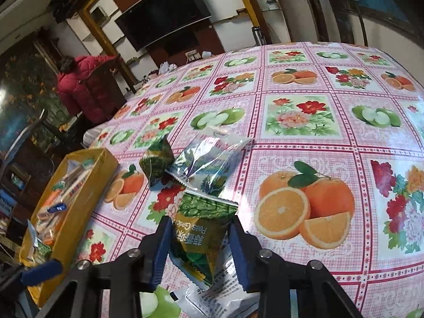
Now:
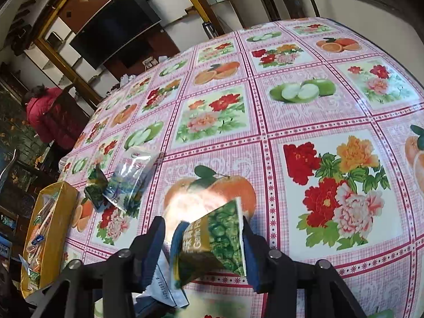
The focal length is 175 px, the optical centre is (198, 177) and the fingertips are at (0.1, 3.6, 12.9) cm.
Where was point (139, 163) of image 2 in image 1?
[226, 144]
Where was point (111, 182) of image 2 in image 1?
[181, 158]
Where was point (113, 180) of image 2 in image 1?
[185, 157]
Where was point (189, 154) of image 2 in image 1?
[284, 147]
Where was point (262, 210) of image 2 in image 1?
[359, 213]
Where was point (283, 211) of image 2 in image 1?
[374, 216]
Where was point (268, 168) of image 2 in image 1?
[361, 177]
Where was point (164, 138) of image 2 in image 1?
[250, 126]
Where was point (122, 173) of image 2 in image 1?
[198, 151]
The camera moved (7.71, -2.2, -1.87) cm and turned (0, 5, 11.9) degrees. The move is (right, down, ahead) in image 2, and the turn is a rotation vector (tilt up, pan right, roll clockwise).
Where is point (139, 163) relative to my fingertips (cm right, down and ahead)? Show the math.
Match in image 1: (226, 144)
Lens distortion: small
Without the rotation = (226, 144) rotated by (0, -5, -11.9) degrees = (203, 141)
Shift in x = 203 − 139 = 64 px
Pixels from centre = 203 − 198 = 5 px
Depth = (focal length × move right − pixels from centre × move ahead) ÷ shift = (175 × 7.71 − 5 × (-1.87)) ÷ 64 = (1349.25 − (-9.35)) ÷ 64 = 1358.6 ÷ 64 = 21.2 cm
Right of the camera ≈ -7.5 cm
Down from the camera ≈ -1.8 cm
From the fingertips = (right, down, depth) − fingertips = (-7.5, -1.8, 21.2) − (0.1, 3.6, 12.9) = (-7.6, -5.4, 8.3) cm
If I closed now, would that point be between the fingertips? no
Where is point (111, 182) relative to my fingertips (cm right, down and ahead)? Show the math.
Match in image 1: (181, 158)
Lens distortion: too large to triangulate
Depth ≈ 21.7 cm
Right of the camera ≈ -11.9 cm
Down from the camera ≈ 0.7 cm
From the fingertips = (right, down, depth) − fingertips = (-11.9, 0.7, 21.7) − (0.1, 3.6, 12.9) = (-12.0, -2.9, 8.8) cm
If I closed now, would that point be between the fingertips? no
